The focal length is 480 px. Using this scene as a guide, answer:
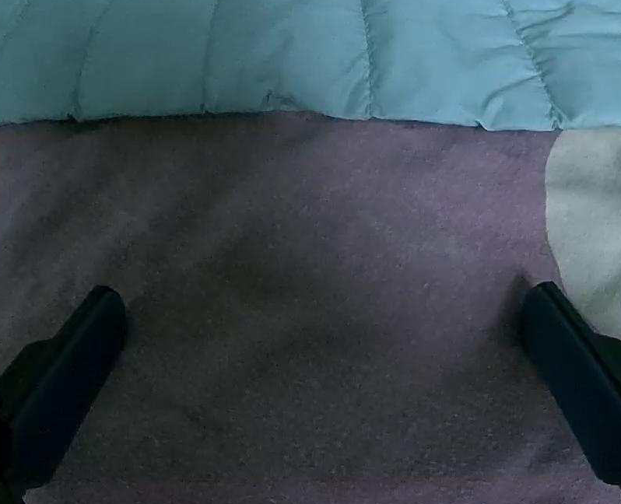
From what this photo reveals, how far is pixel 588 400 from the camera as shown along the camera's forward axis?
75 mm

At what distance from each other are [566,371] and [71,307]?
118 millimetres

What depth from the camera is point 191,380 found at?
0.106 metres

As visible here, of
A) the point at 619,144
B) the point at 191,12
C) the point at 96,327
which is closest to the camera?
the point at 96,327

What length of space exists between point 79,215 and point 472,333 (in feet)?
0.361

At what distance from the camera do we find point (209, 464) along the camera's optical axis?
3.83 inches

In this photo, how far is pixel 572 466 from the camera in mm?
86

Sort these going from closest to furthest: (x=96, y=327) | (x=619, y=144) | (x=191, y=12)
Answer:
(x=96, y=327), (x=619, y=144), (x=191, y=12)

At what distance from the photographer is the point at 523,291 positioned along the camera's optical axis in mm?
106

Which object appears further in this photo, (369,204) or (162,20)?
(162,20)

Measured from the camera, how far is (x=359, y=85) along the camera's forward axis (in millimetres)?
127

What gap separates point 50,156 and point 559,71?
6.42 inches

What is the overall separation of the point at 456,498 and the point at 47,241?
125 mm

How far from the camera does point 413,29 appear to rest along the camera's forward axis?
0.437 ft

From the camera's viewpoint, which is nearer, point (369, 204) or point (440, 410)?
point (440, 410)

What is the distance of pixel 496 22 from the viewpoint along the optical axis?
0.434ft

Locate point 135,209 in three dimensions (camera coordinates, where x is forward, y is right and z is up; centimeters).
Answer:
(12.8, -4.9, 1.1)

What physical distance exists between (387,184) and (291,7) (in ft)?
0.231

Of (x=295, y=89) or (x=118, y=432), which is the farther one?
(x=295, y=89)

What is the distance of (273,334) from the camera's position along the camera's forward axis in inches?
4.30

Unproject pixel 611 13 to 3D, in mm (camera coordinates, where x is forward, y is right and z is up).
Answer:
(128, 106, 78)

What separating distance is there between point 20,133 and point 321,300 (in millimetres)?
124

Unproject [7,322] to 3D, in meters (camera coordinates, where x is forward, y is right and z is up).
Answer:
(0.116, -0.085, -0.024)
